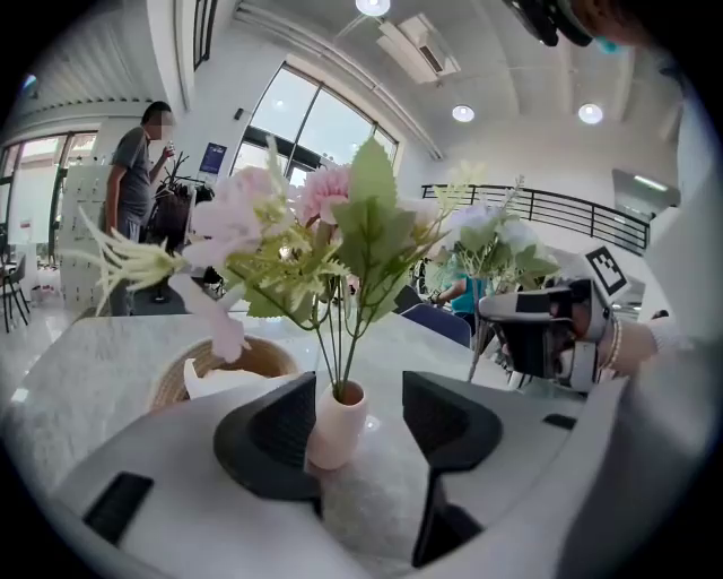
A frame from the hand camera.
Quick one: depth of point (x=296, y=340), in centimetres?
42 centimetres

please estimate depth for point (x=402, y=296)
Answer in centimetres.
159 centimetres

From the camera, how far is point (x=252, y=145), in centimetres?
208 centimetres

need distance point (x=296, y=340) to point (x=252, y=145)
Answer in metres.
3.50 metres

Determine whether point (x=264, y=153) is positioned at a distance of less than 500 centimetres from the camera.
yes

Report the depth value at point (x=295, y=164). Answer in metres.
2.69 metres

